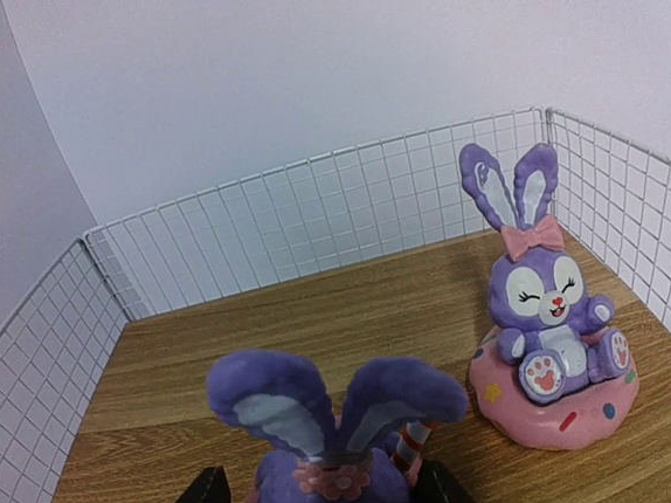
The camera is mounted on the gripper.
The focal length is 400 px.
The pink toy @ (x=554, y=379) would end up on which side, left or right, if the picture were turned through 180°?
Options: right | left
left

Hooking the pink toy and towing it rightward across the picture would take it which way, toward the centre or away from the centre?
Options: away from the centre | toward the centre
away from the centre

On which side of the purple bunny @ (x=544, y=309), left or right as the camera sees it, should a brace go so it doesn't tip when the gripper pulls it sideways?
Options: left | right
left

